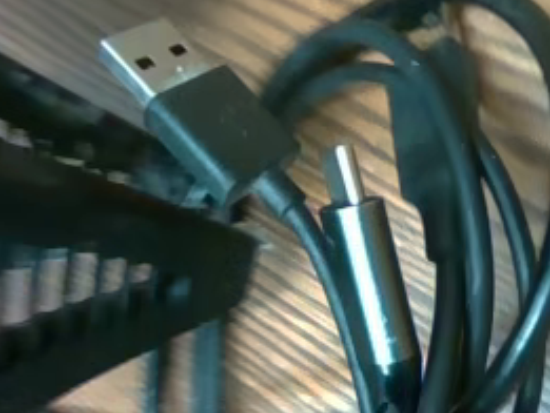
Going by depth from the camera, is the spot at pixel (456, 100) the nearer one relative to the spot at pixel (247, 399)? (yes/no)
Answer:
yes
Need the farther of the spot at pixel (83, 409) and the flat plug at (159, 68) from the camera.
Answer:
the spot at pixel (83, 409)
How far is the spot at pixel (262, 256) from me, looking through this camera, in cm?
Answer:
15.5 cm
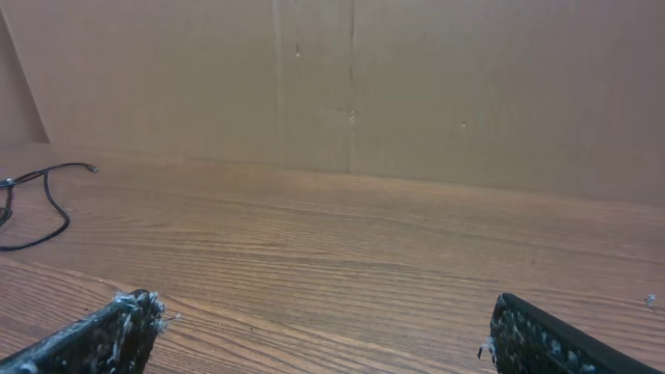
Going by depth from the camera, is the spot at pixel (441, 15) the nearer one relative to the spot at pixel (62, 281)? (yes/no)
Answer:
no
Need the farther of the spot at pixel (50, 279) and the spot at pixel (427, 314) from the camera.
Answer:
the spot at pixel (50, 279)
How far is the spot at pixel (50, 322) from me, looking through this camera, in cm?
Answer:
33.5 cm
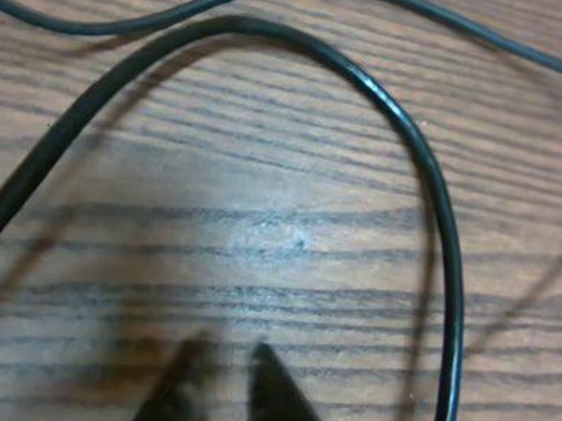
Going by depth from the camera, is the spot at pixel (151, 379) the nearer one relative to the spot at pixel (353, 157)? (yes/no)
Answer:
yes
Need the farther of the spot at pixel (397, 67) and the spot at pixel (39, 87) from the camera.
Answer:
the spot at pixel (397, 67)
How far is the spot at pixel (380, 30) from me, looking through this camera, in cm?
Answer:
14.7 cm
